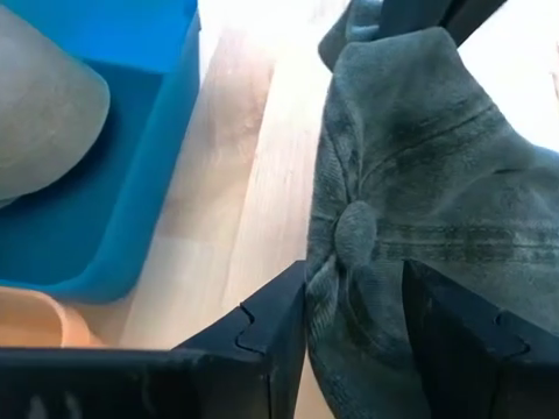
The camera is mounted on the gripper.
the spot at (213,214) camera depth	23 cm
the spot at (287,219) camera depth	23 cm
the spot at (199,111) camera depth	27 cm
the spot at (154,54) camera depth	27 cm
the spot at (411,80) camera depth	11 cm
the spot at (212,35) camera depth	30 cm
